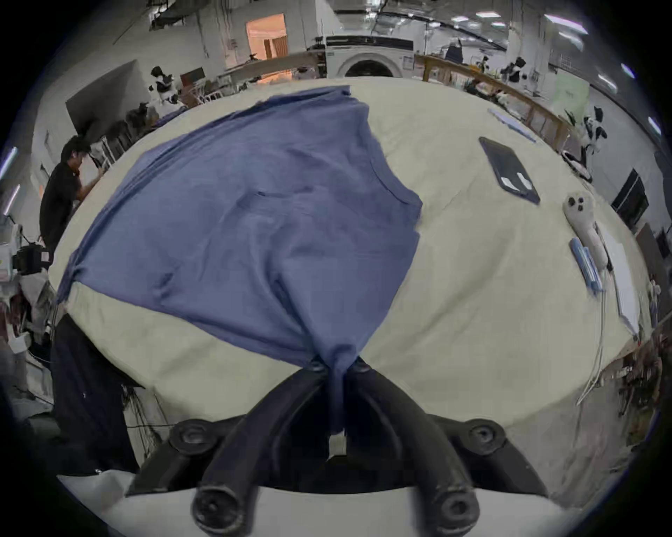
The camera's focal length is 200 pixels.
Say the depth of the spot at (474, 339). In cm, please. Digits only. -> 11.6
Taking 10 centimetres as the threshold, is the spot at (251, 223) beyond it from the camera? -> yes
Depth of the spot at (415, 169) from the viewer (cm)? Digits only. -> 20.1
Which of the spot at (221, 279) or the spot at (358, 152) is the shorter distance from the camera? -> spot at (221, 279)
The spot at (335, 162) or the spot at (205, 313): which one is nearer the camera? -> spot at (205, 313)
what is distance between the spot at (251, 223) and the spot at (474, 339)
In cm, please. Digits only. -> 20.2
